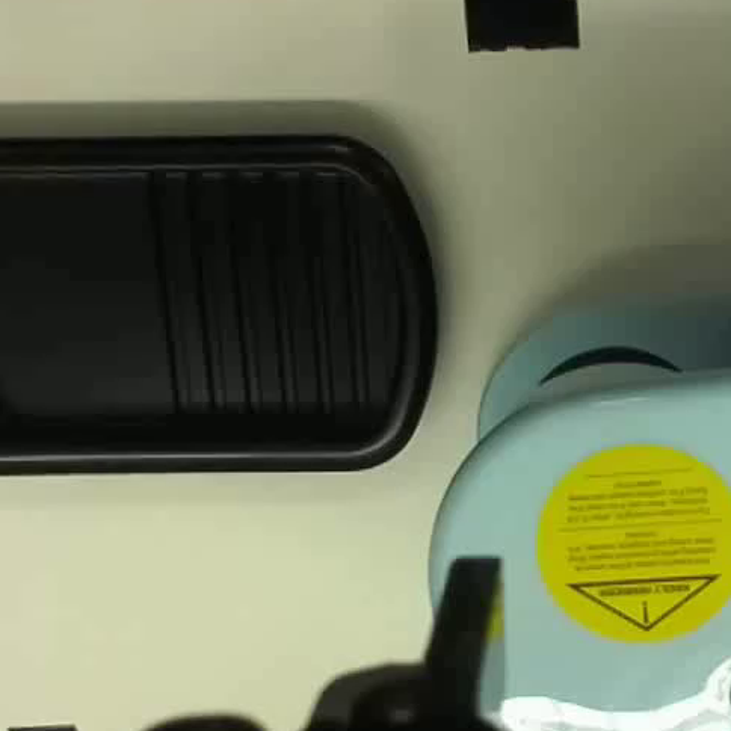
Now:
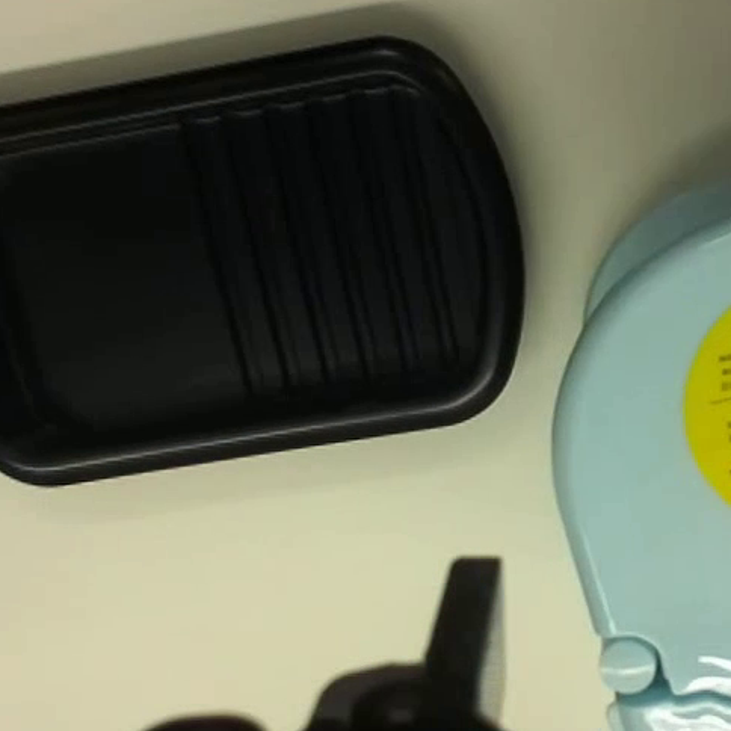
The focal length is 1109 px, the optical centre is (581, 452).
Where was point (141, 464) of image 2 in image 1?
[71, 465]
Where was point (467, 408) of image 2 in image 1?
[372, 457]
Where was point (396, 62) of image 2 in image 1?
[346, 158]
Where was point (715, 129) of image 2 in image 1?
[617, 252]
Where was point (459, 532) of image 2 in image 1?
[351, 560]
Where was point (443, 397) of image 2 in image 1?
[352, 445]
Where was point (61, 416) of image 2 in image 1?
[1, 410]
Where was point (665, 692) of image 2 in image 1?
out of view
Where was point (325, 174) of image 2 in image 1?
[274, 237]
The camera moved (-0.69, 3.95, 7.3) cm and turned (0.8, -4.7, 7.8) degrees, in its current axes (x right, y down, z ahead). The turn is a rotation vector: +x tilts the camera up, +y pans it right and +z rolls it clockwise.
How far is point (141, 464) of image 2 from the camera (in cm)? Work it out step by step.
In image 1: (71, 465)
Lens distortion: small
Corrected for the turn = (71, 465) rotated by (-0.8, 4.7, -7.8) degrees = (184, 541)
Shift in y = 541 - 464 = 77 px
Pixels from centre = 541 - 452 = 89 px
Depth = (focal length * move down - pixels from centre * move ahead) / shift = (1109 * 3.95 - 89 * 7.3) / 77 = (4380.55 - 649.7) / 77 = 3730.85 / 77 = 48.5 cm
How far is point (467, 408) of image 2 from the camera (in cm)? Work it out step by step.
In image 1: (372, 457)
Lens distortion: small
Corrected for the turn = (372, 457) rotated by (-0.8, 4.7, -7.8) degrees = (468, 494)
Shift in y = 494 - 408 = 86 px
Pixels from centre = 494 - 452 = 42 px
Depth = (focal length * move down - pixels from centre * move ahead) / shift = (1109 * 3.95 - 42 * 7.3) / 86 = (4380.55 - 306.6) / 86 = 4073.95 / 86 = 47.4 cm
